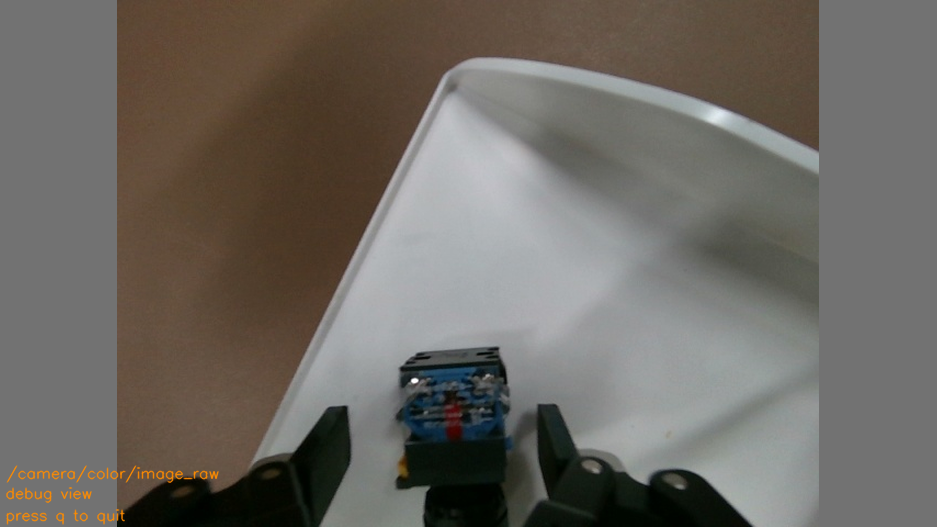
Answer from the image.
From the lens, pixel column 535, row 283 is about 17 centimeters away.
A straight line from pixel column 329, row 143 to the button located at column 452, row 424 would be 18 centimeters long.
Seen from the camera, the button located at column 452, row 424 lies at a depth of 15 centimeters.
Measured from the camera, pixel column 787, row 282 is 17 centimeters away.
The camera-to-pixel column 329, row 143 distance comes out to 25 centimeters.
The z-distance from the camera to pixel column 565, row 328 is 17 centimeters.
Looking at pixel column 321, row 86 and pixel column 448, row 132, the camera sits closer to pixel column 448, row 132.
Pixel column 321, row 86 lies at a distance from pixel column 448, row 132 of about 12 centimeters.
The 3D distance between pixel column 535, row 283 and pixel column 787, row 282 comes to 10 centimeters.
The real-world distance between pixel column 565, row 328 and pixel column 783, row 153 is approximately 10 centimeters.
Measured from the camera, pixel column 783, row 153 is 10 centimeters away.
